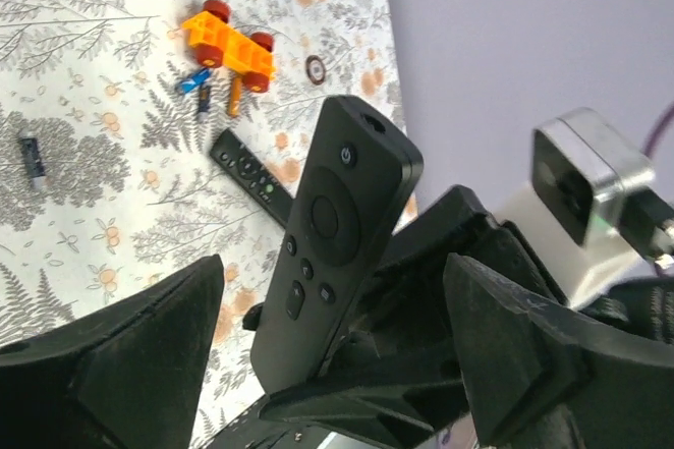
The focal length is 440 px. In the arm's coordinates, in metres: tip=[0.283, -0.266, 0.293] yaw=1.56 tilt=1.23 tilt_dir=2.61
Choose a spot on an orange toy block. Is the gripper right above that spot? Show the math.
Orange toy block: at (230, 47)
Where the gripper would land: (336, 264)
Error right in the image ≈ 0.165 m (measured in the arm's xy plane; from this camera angle, the point appears left of the landing spot)
Error up in the image ≈ 0.211 m
Image right, in the arm's axes = (cos(yaw), sin(yaw)) = (cos(1.56), sin(1.56)) = (0.011, 1.000)
Image up, in the arm's axes = (-sin(yaw), cos(yaw)) = (-1.000, 0.011)
Move = error right * image right + error up * image up = 0.165 * (0.011, 1.000) + 0.211 * (-1.000, 0.011) = (-0.209, 0.167) m
Goal = tip + move = (0.283, -0.266) + (-0.209, 0.167) = (0.074, -0.099) m
Length of the move = sqrt((-0.209)^2 + 0.167^2) = 0.268 m
Lined up (within 0.02 m)? 0.268 >= 0.02, so no
